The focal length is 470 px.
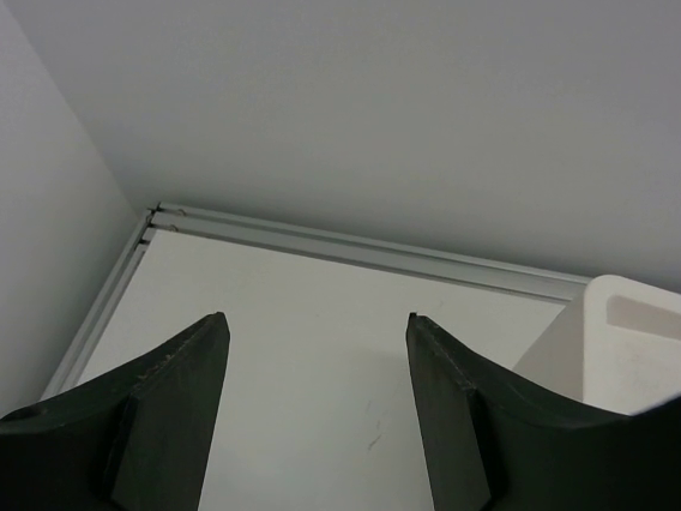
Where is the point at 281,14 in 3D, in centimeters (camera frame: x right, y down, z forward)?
(-5.4, -22.0, 43.3)

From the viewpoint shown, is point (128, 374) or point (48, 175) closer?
point (128, 374)

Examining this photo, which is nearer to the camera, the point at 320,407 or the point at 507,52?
the point at 507,52

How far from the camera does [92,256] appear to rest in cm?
68.7

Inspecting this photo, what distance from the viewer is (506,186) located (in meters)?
0.532

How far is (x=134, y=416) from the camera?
82 millimetres

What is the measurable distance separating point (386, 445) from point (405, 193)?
29.3 centimetres

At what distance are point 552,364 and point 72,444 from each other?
303 millimetres

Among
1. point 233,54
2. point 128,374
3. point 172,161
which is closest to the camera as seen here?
point 128,374

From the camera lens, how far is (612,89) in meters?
0.413

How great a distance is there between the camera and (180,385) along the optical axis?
4.18 inches

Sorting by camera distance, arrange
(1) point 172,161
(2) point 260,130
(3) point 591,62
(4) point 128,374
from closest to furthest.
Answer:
(4) point 128,374, (3) point 591,62, (2) point 260,130, (1) point 172,161

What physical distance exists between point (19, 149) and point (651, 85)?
2.140 feet

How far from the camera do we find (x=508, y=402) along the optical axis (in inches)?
3.06

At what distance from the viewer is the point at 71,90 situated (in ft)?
1.894

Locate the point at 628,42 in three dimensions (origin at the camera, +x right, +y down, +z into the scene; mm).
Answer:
(232, -171, 379)

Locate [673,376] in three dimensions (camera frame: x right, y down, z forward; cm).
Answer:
(20.9, 7.6, 29.1)

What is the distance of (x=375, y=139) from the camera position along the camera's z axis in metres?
0.524

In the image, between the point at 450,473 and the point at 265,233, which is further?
the point at 265,233

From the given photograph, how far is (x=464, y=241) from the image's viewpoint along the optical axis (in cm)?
62.5

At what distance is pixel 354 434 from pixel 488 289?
0.825ft

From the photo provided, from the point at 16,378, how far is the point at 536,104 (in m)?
0.678

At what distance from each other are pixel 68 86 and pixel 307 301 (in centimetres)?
39.3
